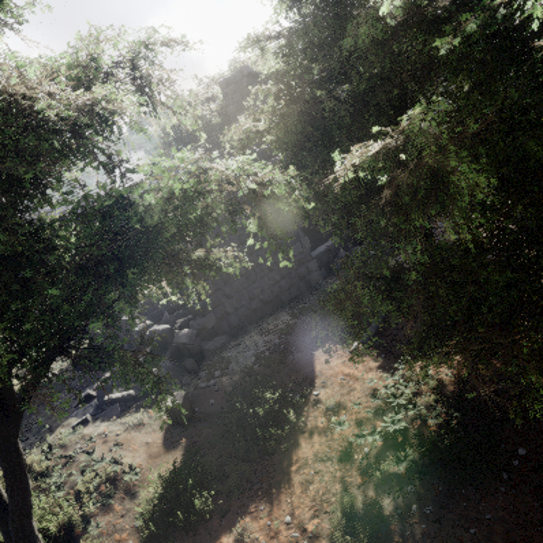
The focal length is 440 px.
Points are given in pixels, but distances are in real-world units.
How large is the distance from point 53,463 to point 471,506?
26.4 feet

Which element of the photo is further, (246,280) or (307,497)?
(246,280)

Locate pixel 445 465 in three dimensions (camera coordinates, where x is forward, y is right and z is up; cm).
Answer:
(680, 278, -309)

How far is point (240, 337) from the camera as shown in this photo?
12321 millimetres

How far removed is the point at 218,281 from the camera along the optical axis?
12.6m

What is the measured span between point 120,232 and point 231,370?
685 centimetres

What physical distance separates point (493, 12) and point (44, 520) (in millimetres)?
9566

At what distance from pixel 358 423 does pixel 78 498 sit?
17.3 feet

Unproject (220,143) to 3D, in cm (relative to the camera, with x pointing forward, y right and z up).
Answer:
(2608, -296, 757)

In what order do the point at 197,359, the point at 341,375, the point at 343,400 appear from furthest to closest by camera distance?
the point at 197,359
the point at 341,375
the point at 343,400

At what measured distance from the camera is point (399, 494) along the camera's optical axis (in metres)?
6.60

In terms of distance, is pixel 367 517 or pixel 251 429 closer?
pixel 367 517

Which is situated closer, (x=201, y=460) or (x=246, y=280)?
(x=201, y=460)

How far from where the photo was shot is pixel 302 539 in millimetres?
6560

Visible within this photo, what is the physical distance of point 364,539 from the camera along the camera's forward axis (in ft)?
19.9

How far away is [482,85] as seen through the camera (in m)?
5.41

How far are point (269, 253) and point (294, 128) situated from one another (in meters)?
2.80

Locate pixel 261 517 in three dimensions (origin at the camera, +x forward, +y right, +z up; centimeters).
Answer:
(704, -14, -394)

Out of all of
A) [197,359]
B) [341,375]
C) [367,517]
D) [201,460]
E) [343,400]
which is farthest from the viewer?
[197,359]

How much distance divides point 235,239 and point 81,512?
7.76 m

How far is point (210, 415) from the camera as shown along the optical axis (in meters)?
9.76

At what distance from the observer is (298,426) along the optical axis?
8.53 metres

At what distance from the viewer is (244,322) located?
13.1 metres
